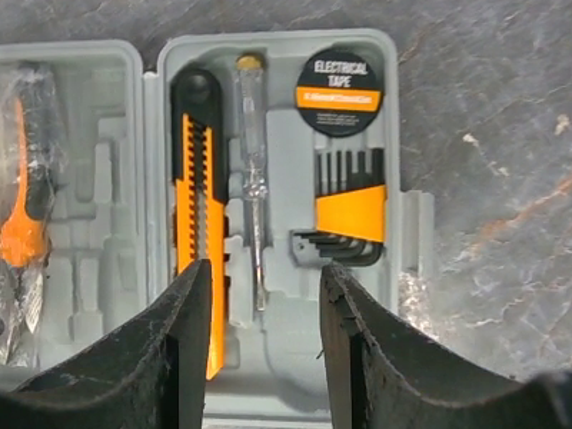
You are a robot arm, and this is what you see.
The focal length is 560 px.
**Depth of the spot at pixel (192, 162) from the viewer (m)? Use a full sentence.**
From the viewpoint of this photo, the spot at pixel (192, 162) is 0.290 meters away.

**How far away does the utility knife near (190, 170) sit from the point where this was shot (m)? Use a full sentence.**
The camera sees the utility knife near (190, 170) at a depth of 0.290 meters.

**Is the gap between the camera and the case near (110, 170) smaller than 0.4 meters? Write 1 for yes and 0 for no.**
1

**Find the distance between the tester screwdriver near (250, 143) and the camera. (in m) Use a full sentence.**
The camera is separated from the tester screwdriver near (250, 143) by 0.293 meters.

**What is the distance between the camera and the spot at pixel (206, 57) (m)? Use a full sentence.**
In camera coordinates, the spot at pixel (206, 57) has a depth of 0.292 meters.

